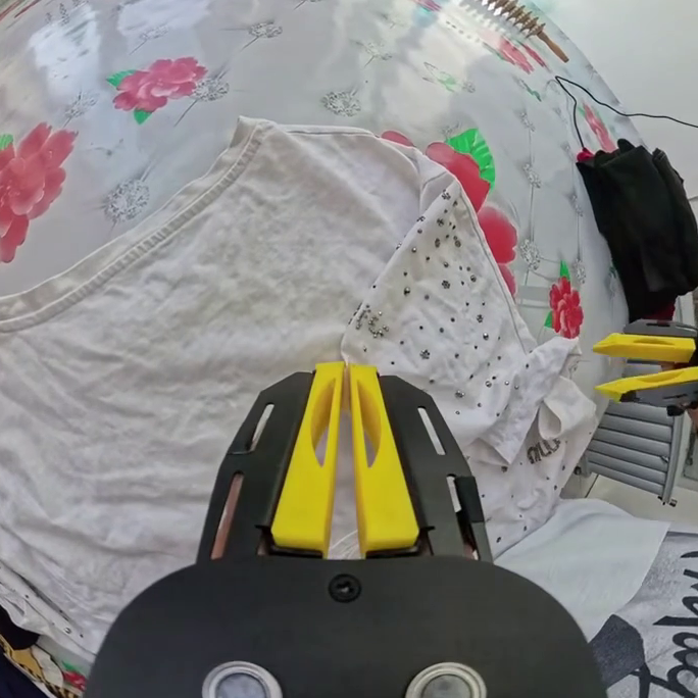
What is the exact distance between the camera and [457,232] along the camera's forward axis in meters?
0.248

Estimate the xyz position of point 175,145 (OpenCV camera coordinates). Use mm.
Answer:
(-151, -181, 188)

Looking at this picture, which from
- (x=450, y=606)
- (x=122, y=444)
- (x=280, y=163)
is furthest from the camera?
(x=280, y=163)

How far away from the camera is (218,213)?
0.653 feet

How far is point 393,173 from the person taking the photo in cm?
24.8

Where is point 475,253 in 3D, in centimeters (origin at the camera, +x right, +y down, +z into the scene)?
(12.2, -9.4, 25.7)

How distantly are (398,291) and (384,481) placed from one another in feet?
0.602

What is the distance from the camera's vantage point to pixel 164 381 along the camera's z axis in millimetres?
182

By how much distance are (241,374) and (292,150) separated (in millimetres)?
188

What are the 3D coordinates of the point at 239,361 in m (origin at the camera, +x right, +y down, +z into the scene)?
(-0.080, 0.009, 0.200)

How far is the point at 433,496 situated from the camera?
6.7cm

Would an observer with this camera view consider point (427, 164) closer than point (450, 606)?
No

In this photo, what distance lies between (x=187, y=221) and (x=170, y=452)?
6.97 inches

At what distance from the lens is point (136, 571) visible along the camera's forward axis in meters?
0.159

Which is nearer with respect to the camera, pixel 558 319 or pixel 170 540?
pixel 170 540

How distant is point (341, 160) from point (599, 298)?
1.572 feet

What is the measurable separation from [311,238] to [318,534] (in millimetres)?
208

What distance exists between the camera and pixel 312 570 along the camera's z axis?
0.046 meters

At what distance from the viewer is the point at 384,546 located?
0.189ft

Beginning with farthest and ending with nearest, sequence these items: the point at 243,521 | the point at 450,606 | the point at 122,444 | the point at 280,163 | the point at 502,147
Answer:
the point at 502,147 > the point at 280,163 > the point at 122,444 > the point at 243,521 > the point at 450,606

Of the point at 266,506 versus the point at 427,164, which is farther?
the point at 427,164

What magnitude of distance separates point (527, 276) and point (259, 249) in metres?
0.309

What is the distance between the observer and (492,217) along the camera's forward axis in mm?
292
